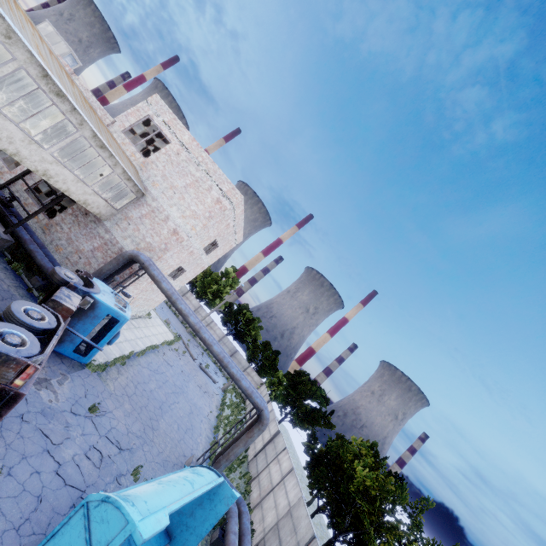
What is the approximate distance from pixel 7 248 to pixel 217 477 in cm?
1587

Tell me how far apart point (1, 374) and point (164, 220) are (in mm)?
12824

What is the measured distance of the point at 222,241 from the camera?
23953mm

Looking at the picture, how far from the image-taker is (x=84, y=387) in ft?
40.3

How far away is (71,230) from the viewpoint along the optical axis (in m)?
16.9

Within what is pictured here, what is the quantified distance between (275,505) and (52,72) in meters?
22.8

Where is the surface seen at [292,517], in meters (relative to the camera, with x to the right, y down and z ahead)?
(1.00, 12.77, 14.27)

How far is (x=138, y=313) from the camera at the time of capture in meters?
24.5

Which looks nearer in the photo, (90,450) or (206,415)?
(90,450)

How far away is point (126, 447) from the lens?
11.8m

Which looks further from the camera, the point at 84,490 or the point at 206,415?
the point at 206,415

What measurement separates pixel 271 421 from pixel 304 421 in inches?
213

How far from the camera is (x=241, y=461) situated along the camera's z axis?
20.9 metres

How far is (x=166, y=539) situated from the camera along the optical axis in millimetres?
10023

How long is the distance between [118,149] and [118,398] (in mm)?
12932

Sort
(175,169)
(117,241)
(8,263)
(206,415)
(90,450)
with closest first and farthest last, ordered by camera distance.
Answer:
(90,450) < (8,263) < (117,241) < (175,169) < (206,415)

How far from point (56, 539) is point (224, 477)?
10334 millimetres

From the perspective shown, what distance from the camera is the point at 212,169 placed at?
61.0 ft

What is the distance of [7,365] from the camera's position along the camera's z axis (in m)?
6.24

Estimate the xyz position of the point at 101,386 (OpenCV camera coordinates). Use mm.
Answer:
(-8410, 5557, 13422)

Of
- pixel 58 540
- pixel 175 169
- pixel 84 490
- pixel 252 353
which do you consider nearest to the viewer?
pixel 58 540

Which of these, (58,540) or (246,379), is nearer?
(58,540)

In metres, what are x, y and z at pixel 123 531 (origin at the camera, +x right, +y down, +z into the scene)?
(-3.22, 5.55, 5.87)
